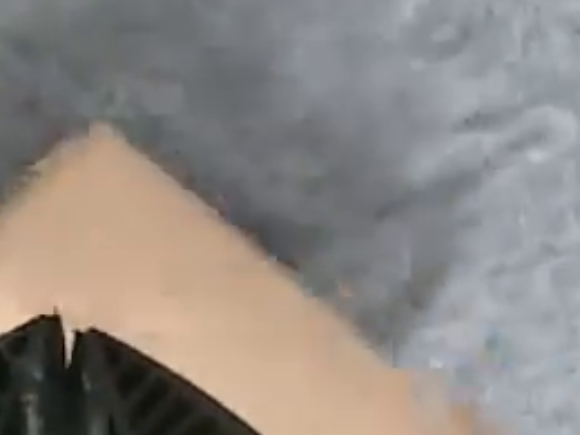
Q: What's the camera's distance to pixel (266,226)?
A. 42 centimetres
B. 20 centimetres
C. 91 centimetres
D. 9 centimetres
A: B. 20 centimetres
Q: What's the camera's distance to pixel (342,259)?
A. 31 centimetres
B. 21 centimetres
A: B. 21 centimetres
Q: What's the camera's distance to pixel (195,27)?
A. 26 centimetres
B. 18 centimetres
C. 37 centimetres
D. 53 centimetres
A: B. 18 centimetres
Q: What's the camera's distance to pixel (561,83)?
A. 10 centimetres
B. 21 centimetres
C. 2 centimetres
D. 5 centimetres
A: B. 21 centimetres
